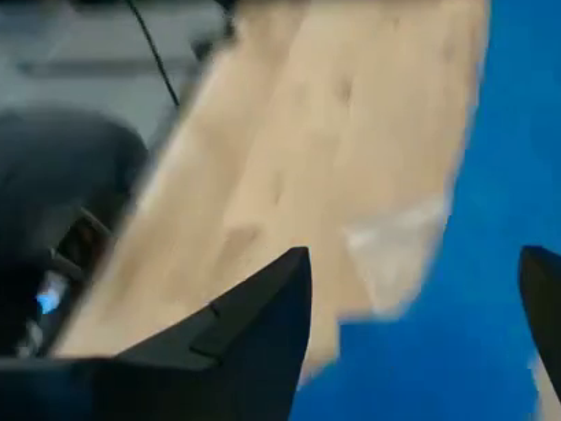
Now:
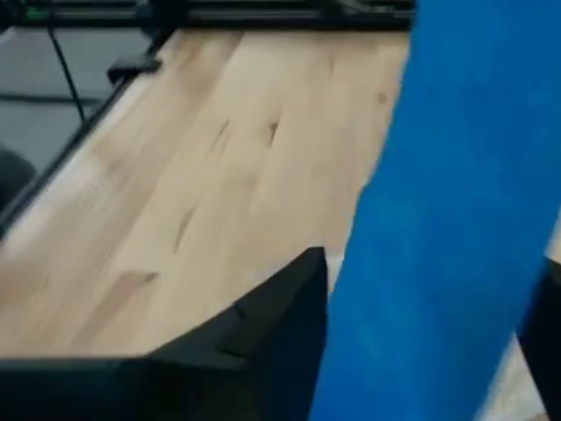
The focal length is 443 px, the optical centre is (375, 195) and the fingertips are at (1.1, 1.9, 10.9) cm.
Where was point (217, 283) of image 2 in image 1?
[313, 239]
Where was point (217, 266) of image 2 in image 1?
[312, 223]
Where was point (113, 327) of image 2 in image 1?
[229, 278]
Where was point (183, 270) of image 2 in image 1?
[283, 228]
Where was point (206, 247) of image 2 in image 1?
[300, 205]
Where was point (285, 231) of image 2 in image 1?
[370, 187]
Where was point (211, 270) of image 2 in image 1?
[307, 227]
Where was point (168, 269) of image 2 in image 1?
[270, 227]
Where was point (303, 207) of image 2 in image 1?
[384, 164]
